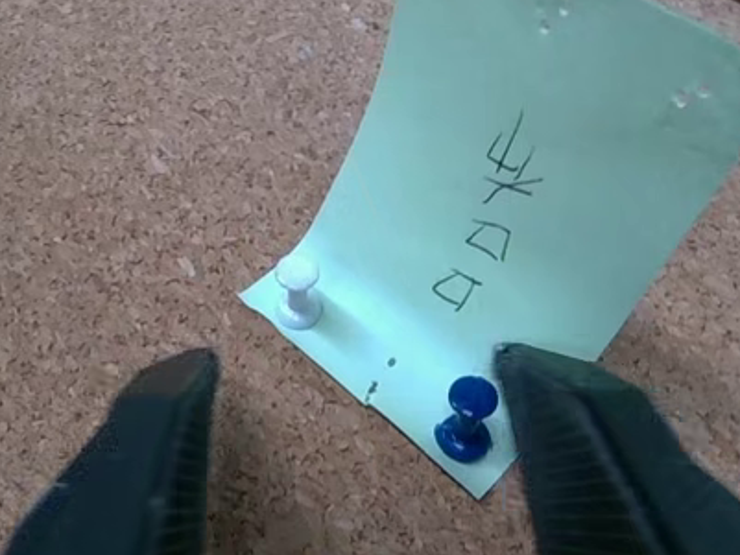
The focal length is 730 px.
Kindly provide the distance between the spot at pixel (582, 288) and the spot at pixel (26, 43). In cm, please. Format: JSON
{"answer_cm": 12.8}
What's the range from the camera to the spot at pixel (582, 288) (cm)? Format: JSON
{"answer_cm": 10.3}
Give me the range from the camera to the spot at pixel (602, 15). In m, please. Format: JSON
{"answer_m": 0.084}
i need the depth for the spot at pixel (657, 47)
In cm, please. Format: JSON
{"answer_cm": 8.2}
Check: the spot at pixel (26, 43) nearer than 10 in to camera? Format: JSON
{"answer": true}
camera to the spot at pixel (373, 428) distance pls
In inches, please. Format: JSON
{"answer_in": 4.3}
